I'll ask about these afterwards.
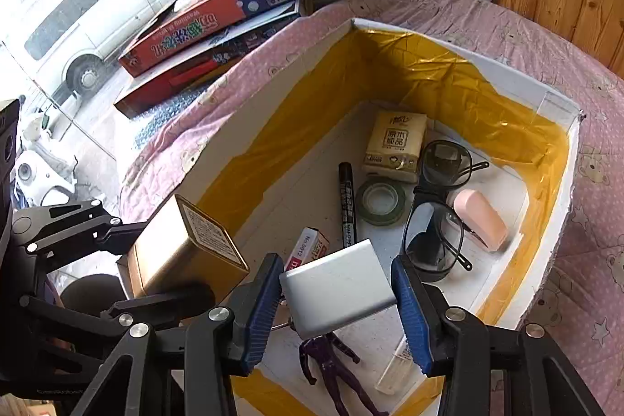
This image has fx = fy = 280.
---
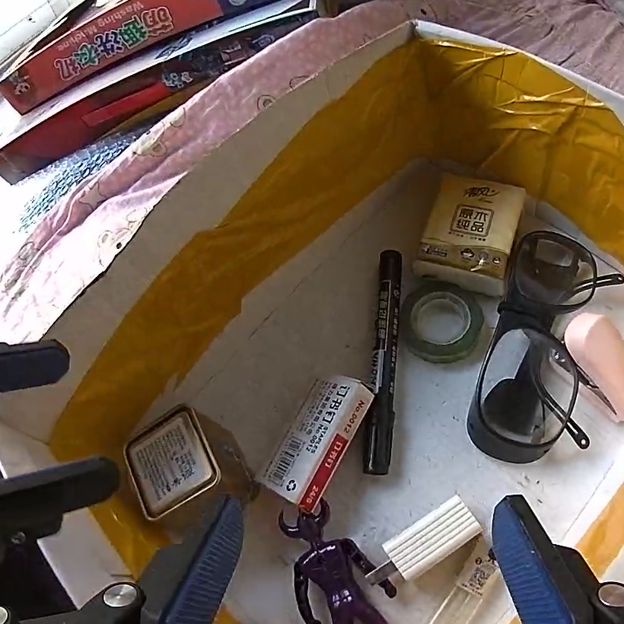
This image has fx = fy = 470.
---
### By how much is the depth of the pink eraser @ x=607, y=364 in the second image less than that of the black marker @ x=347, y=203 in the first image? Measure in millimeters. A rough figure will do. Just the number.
54

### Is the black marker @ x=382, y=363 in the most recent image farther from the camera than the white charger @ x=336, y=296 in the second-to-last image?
Yep

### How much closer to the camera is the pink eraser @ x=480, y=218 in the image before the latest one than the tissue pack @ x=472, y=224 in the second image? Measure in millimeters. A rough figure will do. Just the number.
54

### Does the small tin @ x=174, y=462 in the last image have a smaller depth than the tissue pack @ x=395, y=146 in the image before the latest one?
Yep

